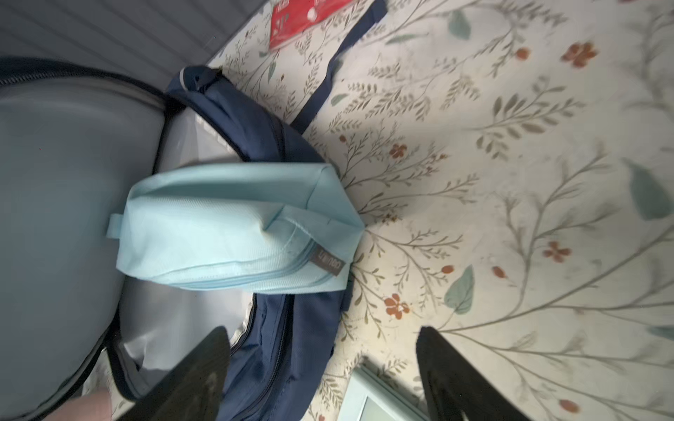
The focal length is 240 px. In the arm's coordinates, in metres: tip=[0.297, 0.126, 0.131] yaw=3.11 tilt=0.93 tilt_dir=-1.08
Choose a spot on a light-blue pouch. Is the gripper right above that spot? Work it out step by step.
Light-blue pouch: at (234, 234)
Going straight down, the gripper lands at: (405, 310)
Error right in the picture ≈ -0.060 m
Error up in the picture ≈ 0.046 m
Picture right, in the arm's axes = (cos(yaw), sin(yaw)) = (cos(3.11), sin(3.11)) = (-1.000, 0.032)
Picture up, in the arm's axes = (-sin(yaw), cos(yaw)) = (-0.032, -1.000)
Move = error right * picture right + error up * picture up = -0.060 * (-1.000, 0.032) + 0.046 * (-0.032, -1.000) = (0.059, -0.048) m
New position = tip + move = (0.297, 0.126) + (0.059, -0.048) = (0.356, 0.078) m
Distance to move = sqrt(0.059^2 + (-0.048)^2) = 0.076 m
Lined up (within 0.02 m)? 0.076 >= 0.02, so no
